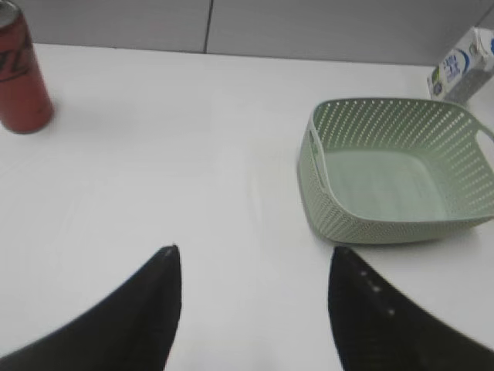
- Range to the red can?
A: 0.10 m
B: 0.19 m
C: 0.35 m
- C
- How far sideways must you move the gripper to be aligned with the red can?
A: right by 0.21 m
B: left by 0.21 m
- B
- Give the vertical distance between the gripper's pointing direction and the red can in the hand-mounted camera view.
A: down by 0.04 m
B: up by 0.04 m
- B
